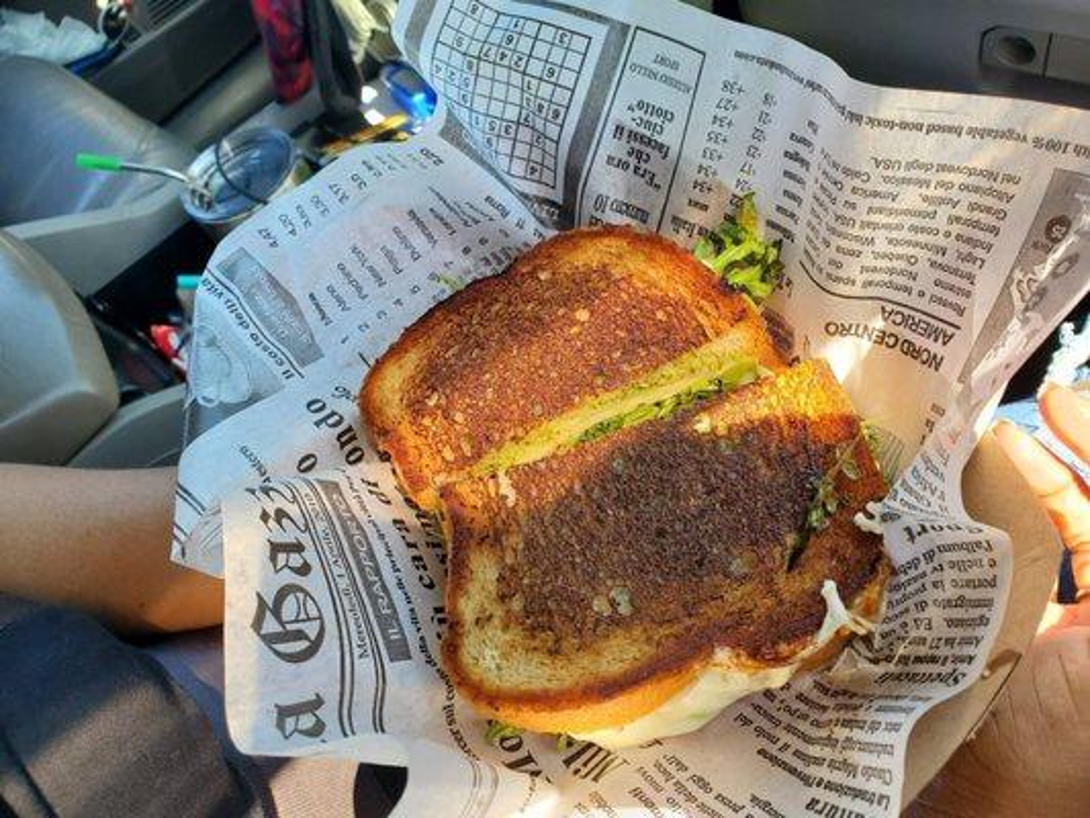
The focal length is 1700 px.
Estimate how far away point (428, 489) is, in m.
0.491
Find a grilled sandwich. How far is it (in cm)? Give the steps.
Pixel: (630, 485)
Endpoints: (516, 264), (737, 698)
Apparent size = sqrt((737 - 516)**2 + (698 - 264)**2) = 487 px
Physical size ~ 13.6 cm
Depth = focal length * physical size / apparent size = 1700 * 13.6 / 487 = 47.5 cm
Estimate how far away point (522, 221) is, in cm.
54.2
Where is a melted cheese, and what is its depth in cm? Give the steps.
Pixel: (724, 684)
Endpoints: (606, 747), (859, 616)
Apparent size = sqrt((859 - 606)**2 + (747 - 616)**2) = 285 px
Physical size ~ 7.4 cm
Depth = focal length * physical size / apparent size = 1700 * 7.4 / 285 = 44.1 cm
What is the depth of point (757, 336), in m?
0.493
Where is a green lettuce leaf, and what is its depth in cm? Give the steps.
Pixel: (743, 254)
Endpoints: (724, 221), (765, 297)
Apparent size = sqrt((765 - 724)**2 + (297 - 221)**2) = 86 px
Physical size ~ 2.5 cm
Depth = focal length * physical size / apparent size = 1700 * 2.5 / 86 = 49.4 cm
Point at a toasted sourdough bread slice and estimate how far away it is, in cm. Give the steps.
Pixel: (657, 555)
Endpoints: (444, 657), (870, 457)
Apparent size = sqrt((870 - 444)**2 + (657 - 457)**2) = 471 px
Physical size ~ 12.9 cm
Depth = focal length * physical size / apparent size = 1700 * 12.9 / 471 = 46.6 cm
